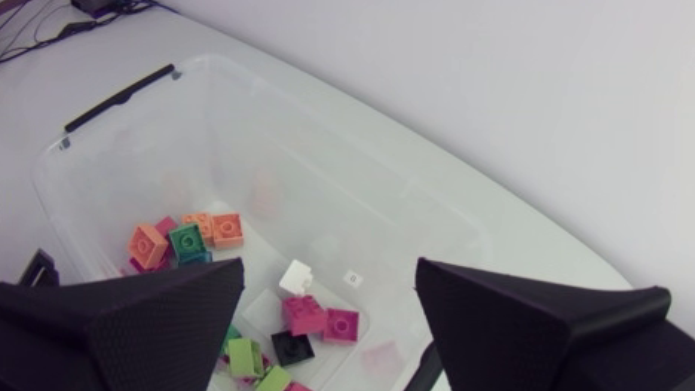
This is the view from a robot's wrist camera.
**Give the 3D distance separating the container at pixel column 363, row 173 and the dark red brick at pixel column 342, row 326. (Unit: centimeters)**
Somewhere around 15.4 cm.

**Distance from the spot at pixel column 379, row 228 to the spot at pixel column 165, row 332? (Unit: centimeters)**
About 19.8 cm apart.

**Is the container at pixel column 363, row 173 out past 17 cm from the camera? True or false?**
true

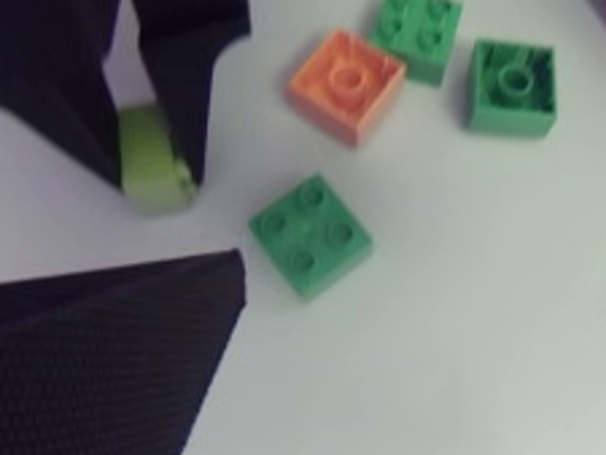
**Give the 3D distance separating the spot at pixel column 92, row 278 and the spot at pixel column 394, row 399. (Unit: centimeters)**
Somewhere around 15.2 cm.

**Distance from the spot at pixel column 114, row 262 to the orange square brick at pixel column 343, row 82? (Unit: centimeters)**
About 11.3 cm apart.

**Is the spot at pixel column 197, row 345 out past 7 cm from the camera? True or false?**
true

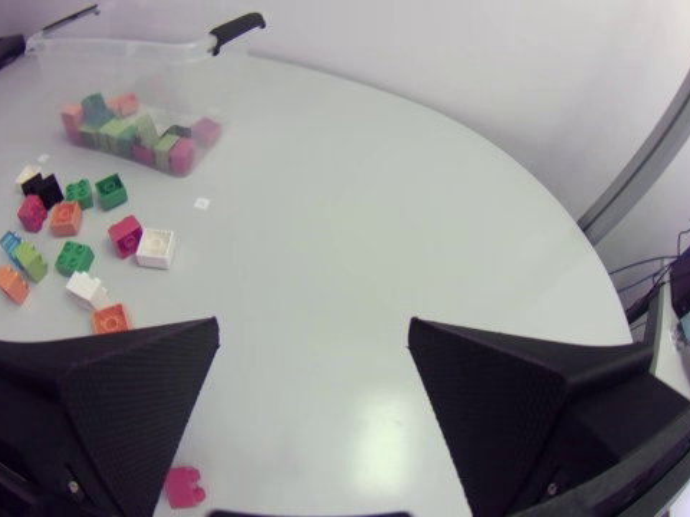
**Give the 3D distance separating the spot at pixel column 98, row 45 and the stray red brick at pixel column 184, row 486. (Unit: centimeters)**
Somewhere around 38.1 cm.

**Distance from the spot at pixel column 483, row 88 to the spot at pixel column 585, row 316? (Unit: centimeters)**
About 51.4 cm apart.

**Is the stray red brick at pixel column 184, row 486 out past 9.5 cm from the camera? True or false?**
true

